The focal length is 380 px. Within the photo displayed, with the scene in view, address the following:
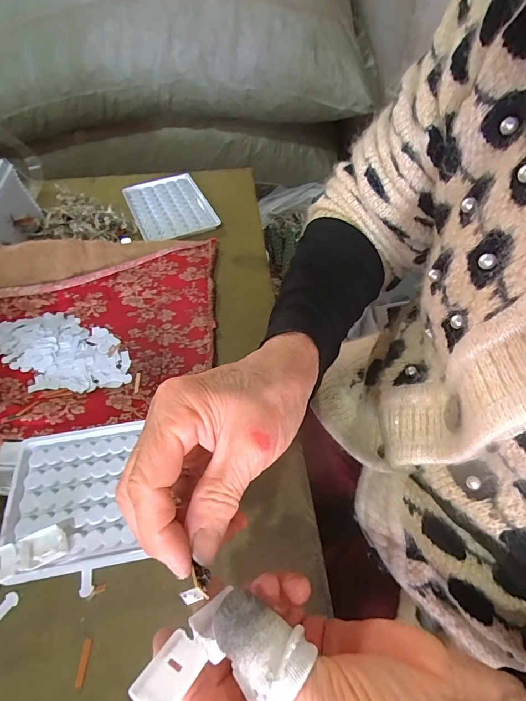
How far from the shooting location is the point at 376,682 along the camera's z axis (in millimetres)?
145

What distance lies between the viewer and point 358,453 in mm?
325

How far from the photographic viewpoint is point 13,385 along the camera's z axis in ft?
1.060

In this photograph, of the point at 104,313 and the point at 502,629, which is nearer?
the point at 502,629

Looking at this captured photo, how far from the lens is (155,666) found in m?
0.154

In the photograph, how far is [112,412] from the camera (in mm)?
307

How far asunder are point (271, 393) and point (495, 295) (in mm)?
118

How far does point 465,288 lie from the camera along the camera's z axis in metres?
0.202

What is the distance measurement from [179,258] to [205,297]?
6.0 cm

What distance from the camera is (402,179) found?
0.268m

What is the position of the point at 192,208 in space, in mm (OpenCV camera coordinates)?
(-90, -180, 482)

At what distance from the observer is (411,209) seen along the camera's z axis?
278 millimetres

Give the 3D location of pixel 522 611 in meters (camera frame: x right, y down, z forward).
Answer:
(0.166, 0.167, 0.244)

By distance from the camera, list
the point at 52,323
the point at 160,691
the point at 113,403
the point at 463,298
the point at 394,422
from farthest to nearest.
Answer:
1. the point at 52,323
2. the point at 113,403
3. the point at 394,422
4. the point at 463,298
5. the point at 160,691

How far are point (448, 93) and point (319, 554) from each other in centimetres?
29.8

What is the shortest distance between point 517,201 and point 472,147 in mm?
52

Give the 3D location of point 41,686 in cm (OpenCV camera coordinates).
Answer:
(-12.7, 19.2, 21.7)

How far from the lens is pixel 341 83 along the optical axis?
102.4 centimetres

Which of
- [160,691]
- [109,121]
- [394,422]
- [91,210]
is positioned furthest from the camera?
[109,121]

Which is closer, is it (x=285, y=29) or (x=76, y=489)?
(x=76, y=489)

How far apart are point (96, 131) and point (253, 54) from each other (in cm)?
48.3

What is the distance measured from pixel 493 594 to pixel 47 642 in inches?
11.05
